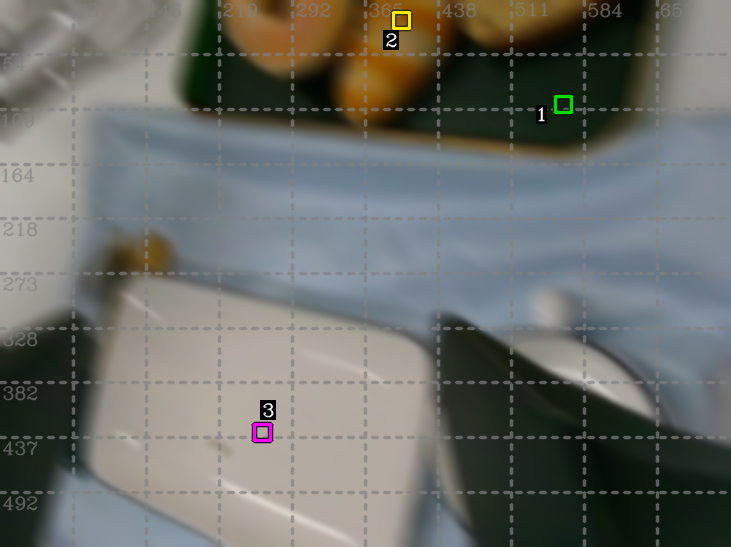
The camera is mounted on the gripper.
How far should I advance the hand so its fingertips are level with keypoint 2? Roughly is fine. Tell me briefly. Something like 10 inches.
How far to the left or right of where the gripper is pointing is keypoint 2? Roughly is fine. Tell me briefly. About 3 inches to the right.
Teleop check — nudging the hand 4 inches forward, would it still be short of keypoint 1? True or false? true
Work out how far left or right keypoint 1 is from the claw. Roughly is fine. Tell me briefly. Around 6 inches to the right.
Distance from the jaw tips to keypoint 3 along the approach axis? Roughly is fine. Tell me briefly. About 4 inches, forward only.
